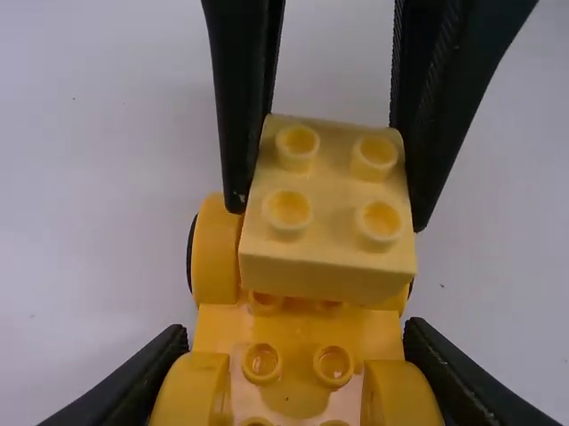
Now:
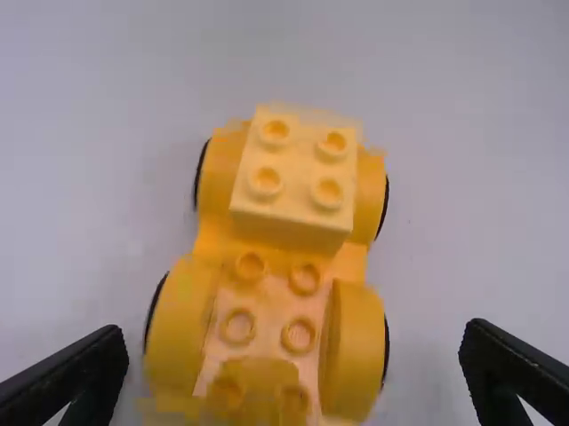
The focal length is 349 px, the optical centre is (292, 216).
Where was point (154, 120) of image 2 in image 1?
[141, 197]
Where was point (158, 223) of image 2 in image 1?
[152, 315]
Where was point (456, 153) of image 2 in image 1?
[478, 184]
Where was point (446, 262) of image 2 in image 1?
[495, 315]
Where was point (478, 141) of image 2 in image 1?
[500, 166]
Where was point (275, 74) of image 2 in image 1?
hidden
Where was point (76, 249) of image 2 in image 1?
[57, 362]
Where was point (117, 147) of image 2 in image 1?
[103, 233]
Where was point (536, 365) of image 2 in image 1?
on the gripper
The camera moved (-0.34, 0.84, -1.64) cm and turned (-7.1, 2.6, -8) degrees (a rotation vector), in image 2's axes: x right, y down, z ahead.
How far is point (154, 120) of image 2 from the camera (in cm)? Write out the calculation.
Match in image 1: (141, 197)
Lens distortion: small
With the camera's turn undone = (141, 197) rotated by (7.1, -2.6, 8) degrees = (126, 129)
Parallax in x = 126 - 154 = -28 px
Pixels from centre = 126 - 292 = -166 px
Depth = (focal length * move right - pixels from centre * move ahead) / parallax = (349 * (-0.34) - (-166) * (-1.64)) / (-28) = (-118.66 - 272.24) / (-28) = -390.9 / (-28) = 14.0 cm
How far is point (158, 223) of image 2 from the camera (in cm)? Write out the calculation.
Match in image 1: (152, 315)
Lens distortion: small
With the camera's turn undone = (152, 315) rotated by (7.1, -2.6, 8) degrees = (127, 250)
Parallax in x = 127 - 158 = -31 px
Pixels from centre = 127 - 292 = -165 px
Depth = (focal length * move right - pixels from centre * move ahead) / parallax = (349 * (-0.34) - (-165) * (-1.64)) / (-31) = (-118.66 - 270.6) / (-31) = -389.26 / (-31) = 12.6 cm
